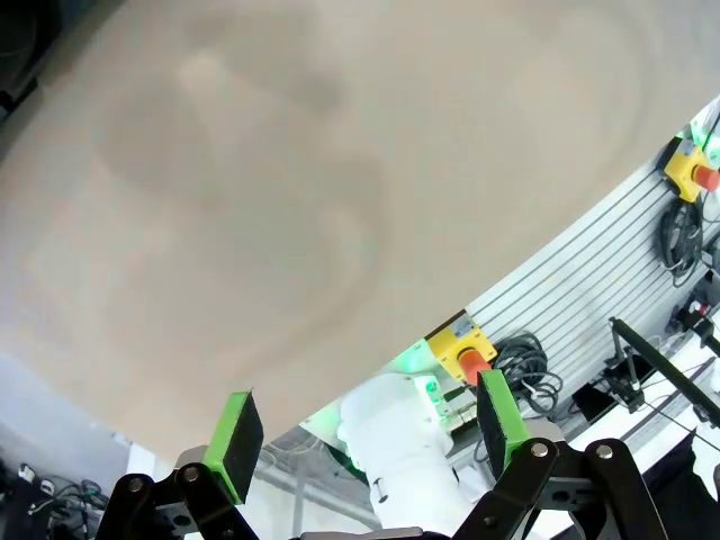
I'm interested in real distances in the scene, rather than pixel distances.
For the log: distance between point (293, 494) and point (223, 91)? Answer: My estimate is 1866 mm.
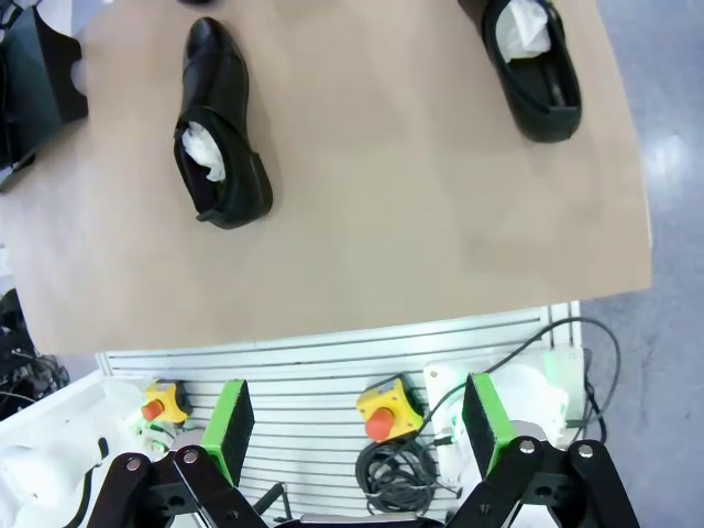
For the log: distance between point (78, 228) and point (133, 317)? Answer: My estimate is 198 mm.
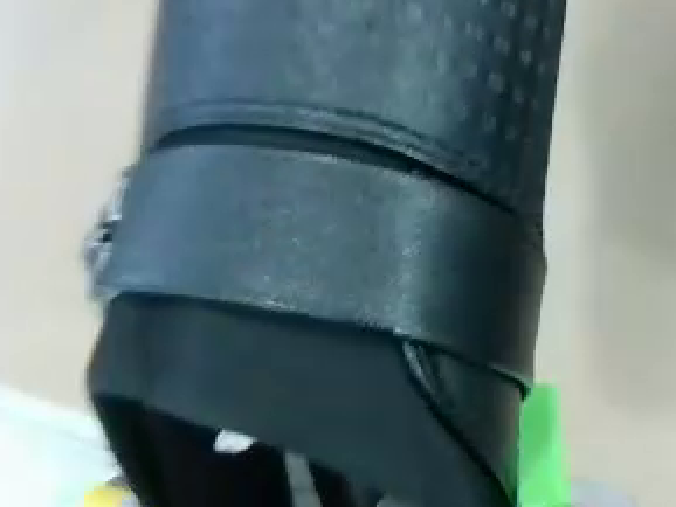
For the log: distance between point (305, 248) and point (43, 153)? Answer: My estimate is 526 mm.
